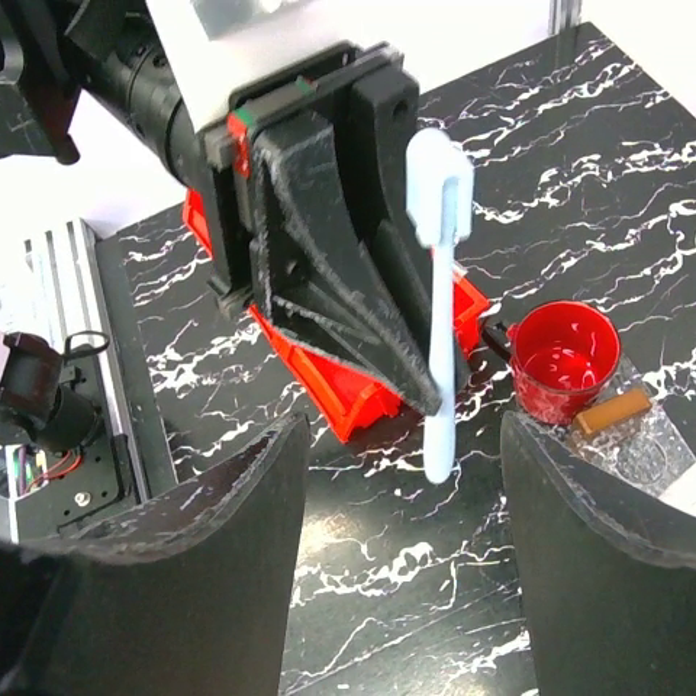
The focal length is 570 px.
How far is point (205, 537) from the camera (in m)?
0.072
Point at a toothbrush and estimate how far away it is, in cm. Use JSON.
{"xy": [440, 170], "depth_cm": 16.0}
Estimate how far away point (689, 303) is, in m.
0.568
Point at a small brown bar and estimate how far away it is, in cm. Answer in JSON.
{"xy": [632, 402], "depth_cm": 44.6}
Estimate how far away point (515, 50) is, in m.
0.788
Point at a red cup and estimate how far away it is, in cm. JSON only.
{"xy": [564, 344], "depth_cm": 54.0}
